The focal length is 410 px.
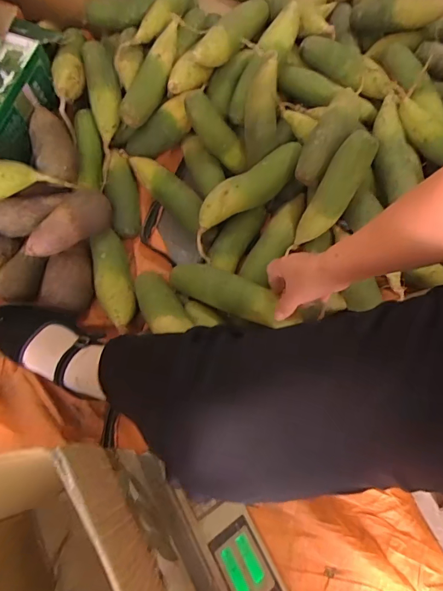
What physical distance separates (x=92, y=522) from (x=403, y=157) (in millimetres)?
677

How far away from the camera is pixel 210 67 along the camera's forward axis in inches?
28.80

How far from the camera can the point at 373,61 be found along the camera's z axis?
743mm

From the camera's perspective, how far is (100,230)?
664 mm

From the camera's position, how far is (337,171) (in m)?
0.59

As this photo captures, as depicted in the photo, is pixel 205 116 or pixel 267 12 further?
pixel 267 12

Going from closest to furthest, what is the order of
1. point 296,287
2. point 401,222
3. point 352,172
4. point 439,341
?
point 439,341, point 401,222, point 296,287, point 352,172

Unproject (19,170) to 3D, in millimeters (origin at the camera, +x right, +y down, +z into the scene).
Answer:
(-317, -196, 639)

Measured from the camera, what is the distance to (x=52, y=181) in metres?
0.67

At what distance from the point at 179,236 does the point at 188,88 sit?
26.5 cm

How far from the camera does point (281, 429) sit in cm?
23.8

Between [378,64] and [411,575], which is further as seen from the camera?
[378,64]

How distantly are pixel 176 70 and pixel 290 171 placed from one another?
11.01 inches

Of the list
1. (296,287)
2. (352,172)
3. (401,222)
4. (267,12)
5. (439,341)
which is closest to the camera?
(439,341)

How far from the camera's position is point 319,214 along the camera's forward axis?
2.040 ft

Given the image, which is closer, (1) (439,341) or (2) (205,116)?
(1) (439,341)

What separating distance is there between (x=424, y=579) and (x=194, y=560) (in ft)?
1.00

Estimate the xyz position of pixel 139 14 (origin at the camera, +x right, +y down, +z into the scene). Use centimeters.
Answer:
(-15.8, -54.3, 78.6)

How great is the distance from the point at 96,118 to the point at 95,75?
2.81 inches

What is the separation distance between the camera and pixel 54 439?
588mm

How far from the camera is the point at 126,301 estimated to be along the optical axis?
0.64 metres

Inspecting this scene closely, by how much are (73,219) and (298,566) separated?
23.29 inches

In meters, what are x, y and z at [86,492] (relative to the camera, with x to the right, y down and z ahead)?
(-0.086, 0.125, 0.259)
